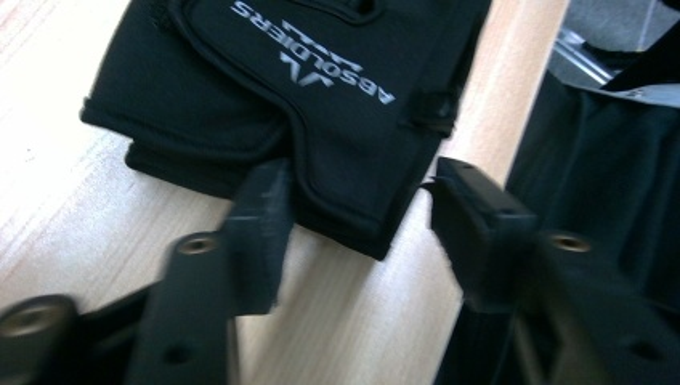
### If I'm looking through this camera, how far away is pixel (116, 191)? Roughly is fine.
approximately 11 centimetres

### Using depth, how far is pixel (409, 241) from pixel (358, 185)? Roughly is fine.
approximately 4 centimetres

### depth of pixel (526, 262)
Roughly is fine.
approximately 8 centimetres

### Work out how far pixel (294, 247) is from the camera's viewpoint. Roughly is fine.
approximately 12 centimetres

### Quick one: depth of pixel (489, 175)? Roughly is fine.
approximately 15 centimetres

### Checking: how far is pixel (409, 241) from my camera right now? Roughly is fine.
approximately 13 centimetres

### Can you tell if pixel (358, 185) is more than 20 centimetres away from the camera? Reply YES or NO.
NO

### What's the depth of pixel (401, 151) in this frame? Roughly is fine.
approximately 12 centimetres

